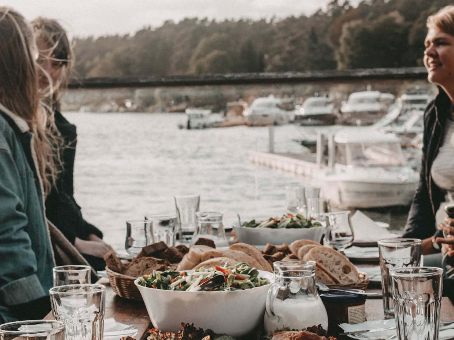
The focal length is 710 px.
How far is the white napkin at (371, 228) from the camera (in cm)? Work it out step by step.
Edges: (356, 211), (396, 237)
Physical size: about 20.6 cm
Size in the image = sqrt((396 - 356)^2 + (237 - 211)^2) = 48 px
Depth = focal length * physical size / size in the image = 710 * 20.6 / 48 = 304.7 cm
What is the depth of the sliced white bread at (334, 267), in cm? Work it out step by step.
Edges: (311, 248), (357, 282)
Physical size: about 15.1 cm
Size in the image = sqrt((357 - 311)^2 + (282 - 248)^2) = 57 px
Depth = focal length * physical size / size in the image = 710 * 15.1 / 57 = 188.1 cm
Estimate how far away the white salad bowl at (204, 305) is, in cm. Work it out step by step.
Edges: (136, 287), (273, 280)
Physical size: about 28.0 cm
Size in the image = sqrt((273 - 136)^2 + (287 - 280)^2) = 137 px
Depth = focal length * physical size / size in the image = 710 * 28.0 / 137 = 145.1 cm
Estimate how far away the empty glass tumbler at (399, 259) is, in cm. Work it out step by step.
Edges: (386, 239), (393, 317)
Physical size: about 18.9 cm
Size in the image = sqrt((393 - 386)^2 + (317 - 239)^2) = 78 px
Depth = focal length * physical size / size in the image = 710 * 18.9 / 78 = 172.0 cm
